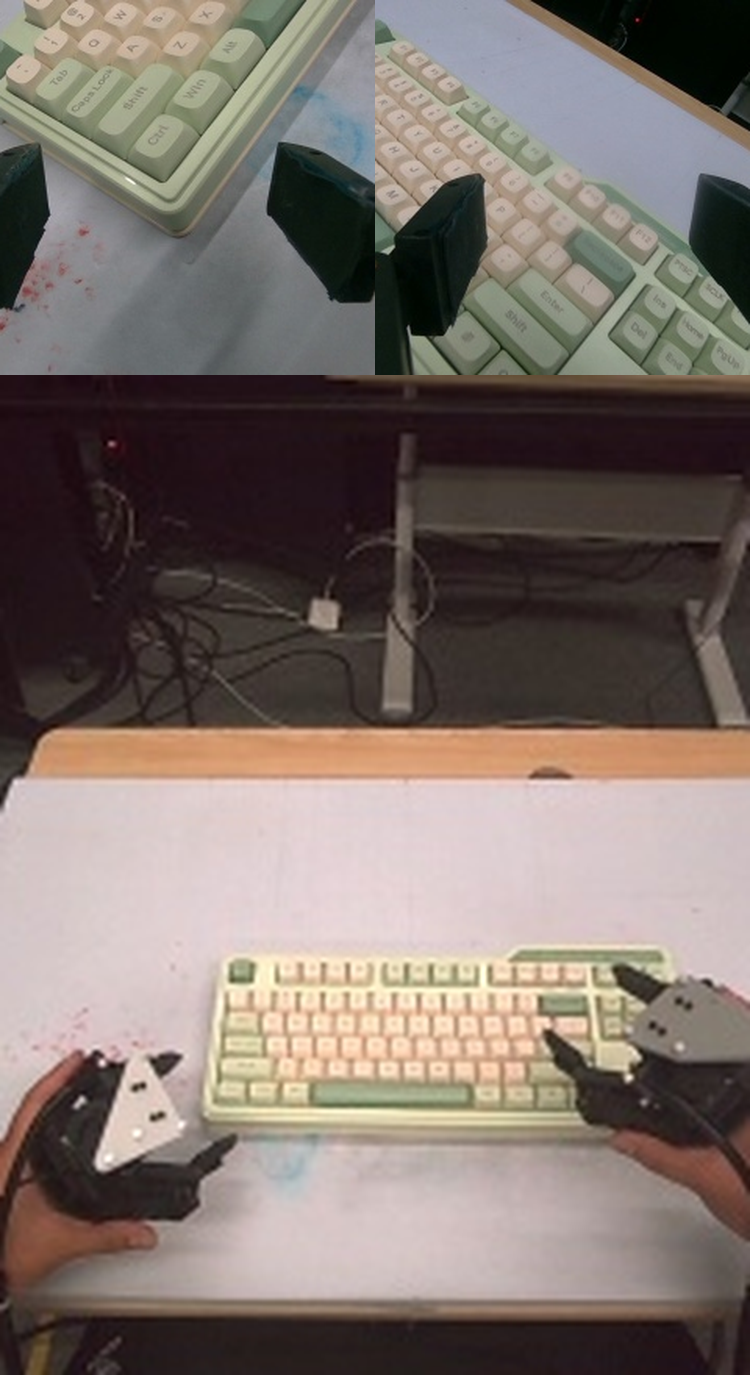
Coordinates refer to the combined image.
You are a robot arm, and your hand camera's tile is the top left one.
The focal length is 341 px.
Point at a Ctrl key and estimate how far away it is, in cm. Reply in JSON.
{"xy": [163, 146], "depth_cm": 11.9}
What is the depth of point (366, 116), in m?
0.133
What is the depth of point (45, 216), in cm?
10.8
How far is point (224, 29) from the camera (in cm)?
14.0
